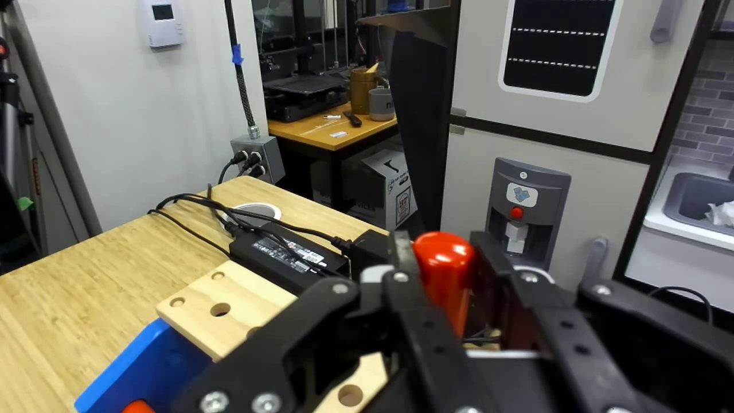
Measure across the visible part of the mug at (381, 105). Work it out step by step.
Real size ≈ 10.3 cm
Edge pixels: (380, 88), (382, 121)
Size in the image = √((382 - 380)² + (121 - 88)²) = 33 px
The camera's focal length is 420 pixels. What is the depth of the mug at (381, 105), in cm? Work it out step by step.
Distance = focal length · real size / size in the image = 420 · 10.3 / 33 = 131.1 cm
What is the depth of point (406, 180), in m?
2.025
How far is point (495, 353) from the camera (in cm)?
9.8
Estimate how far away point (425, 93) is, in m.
1.047
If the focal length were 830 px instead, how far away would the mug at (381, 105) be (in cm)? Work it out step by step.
Distance = focal length · real size / size in the image = 830 · 10.3 / 33 = 259.1 cm
